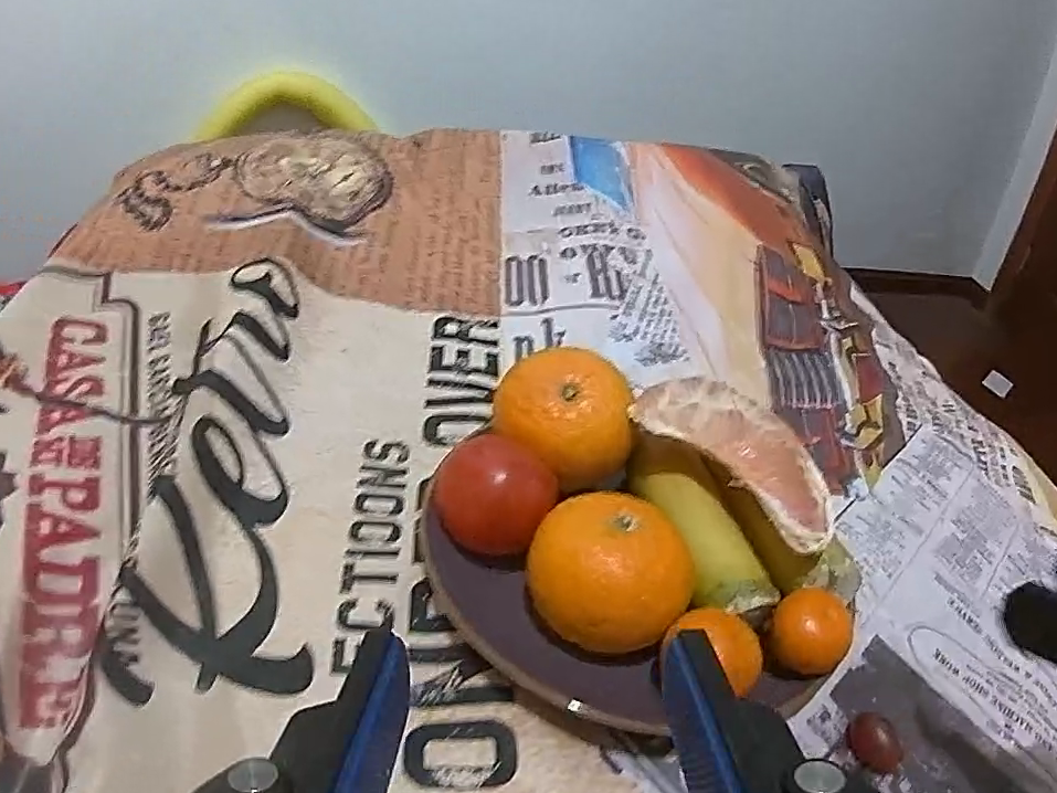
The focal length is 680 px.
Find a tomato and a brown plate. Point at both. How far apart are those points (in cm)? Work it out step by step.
Tomato: pixel (492, 487), depth: about 26.3 cm
Brown plate: pixel (479, 592), depth: about 26.0 cm
Difference across the image: about 4.1 cm
Depth difference = 26.3 - 26.0 = 0.3 cm
Total distance = sqrt(difference across the image^2 + depth difference^2) = sqrt(4.1^2 + 0.3^2) = 4.1 cm
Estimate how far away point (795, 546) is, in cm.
25.0
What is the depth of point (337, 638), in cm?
25.1
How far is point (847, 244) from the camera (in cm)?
171.1
